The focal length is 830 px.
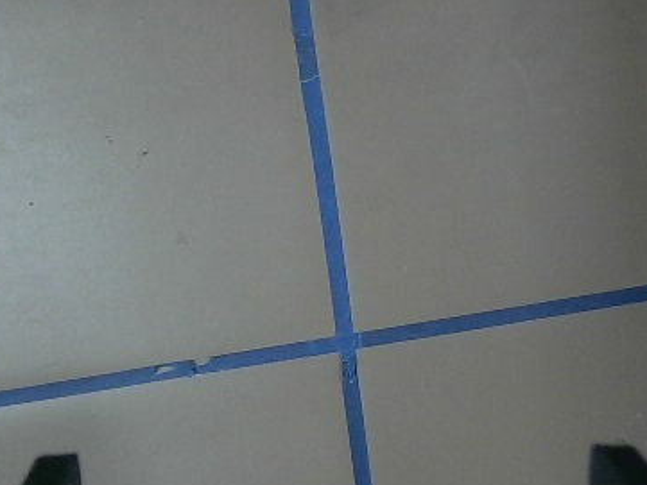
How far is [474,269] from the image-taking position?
489 millimetres

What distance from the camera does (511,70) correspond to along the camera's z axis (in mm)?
450

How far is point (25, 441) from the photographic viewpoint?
0.50 meters

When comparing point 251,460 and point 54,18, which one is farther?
point 251,460

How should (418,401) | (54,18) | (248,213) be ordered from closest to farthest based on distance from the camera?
(54,18) < (248,213) < (418,401)

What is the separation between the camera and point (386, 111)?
450 mm

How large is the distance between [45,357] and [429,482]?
0.812 ft

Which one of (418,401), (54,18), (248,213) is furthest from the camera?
(418,401)

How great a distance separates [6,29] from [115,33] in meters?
0.06

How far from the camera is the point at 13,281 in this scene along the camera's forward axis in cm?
46.0

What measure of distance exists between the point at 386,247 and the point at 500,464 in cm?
16.5

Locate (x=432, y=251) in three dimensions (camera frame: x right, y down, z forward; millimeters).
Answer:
(62, 5, 482)

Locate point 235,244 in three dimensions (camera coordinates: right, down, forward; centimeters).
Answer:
(-5.0, 0.1, 46.7)

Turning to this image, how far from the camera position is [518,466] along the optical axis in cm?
54.0

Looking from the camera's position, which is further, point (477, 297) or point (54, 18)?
point (477, 297)

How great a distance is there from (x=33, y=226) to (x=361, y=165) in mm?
184

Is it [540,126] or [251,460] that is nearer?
[540,126]

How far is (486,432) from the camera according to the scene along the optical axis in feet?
1.73

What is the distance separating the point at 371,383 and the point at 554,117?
188 millimetres

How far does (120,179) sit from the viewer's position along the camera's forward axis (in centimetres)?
44.6

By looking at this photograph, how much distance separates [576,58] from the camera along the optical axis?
1.481 ft

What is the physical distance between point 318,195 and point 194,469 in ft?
0.62

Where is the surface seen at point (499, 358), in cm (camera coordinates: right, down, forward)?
(10.4, 6.9, 51.2)
